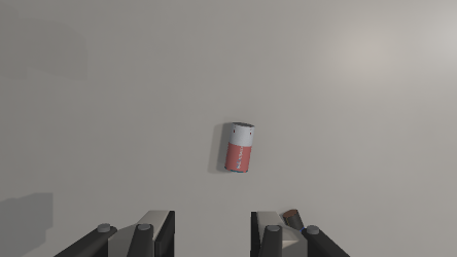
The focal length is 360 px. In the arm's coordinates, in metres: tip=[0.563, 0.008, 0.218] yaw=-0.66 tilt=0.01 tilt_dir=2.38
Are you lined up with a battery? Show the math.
Battery: at (239, 147)
Spot straight below the gripper: (229, 136)
Gap right in the image ~ 0.011 m
Gap up in the image ~ -0.008 m
Image right, in the arm's axes = (cos(yaw), sin(yaw)) = (cos(-0.66), sin(-0.66)) = (0.790, -0.613)
Image up, in the arm's axes = (-sin(yaw), cos(yaw)) = (0.613, 0.790)
Move = gap right * image right + gap up * image up = 0.011 * (0.790, -0.613) + (-0.008) * (0.613, 0.790) = (0.004, -0.013) m
Goal = tip + move = (0.563, 0.008) + (0.004, -0.013) = (0.567, -0.005) m
Distance to move = sqrt(0.004**2 + (-0.013)**2) = 0.014 m
Lined up (within 0.02 m)? 0.014 < 0.02, so yes
